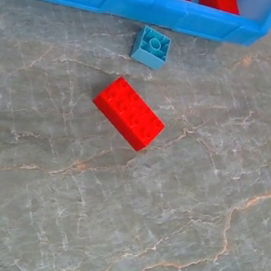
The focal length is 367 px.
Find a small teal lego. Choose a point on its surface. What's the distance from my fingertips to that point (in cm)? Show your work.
Where the fingertips would meet: at (140, 246), depth ≈ 9.4 cm
Small teal lego: at (150, 46), depth ≈ 37.1 cm
Forward = object depth − fingertip depth = 37.1 − 9.4 = 27.7 cm
Right of the fingertips ≈ 1.3 cm
Down from the fingertips ≈ -10.0 cm
Total distance = √(forward² + right² + down²) = √(27.7² + 1.3² + (-10.0)²) = 29.5 cm
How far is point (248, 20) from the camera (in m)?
0.405
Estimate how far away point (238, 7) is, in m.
0.447
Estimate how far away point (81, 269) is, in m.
0.285
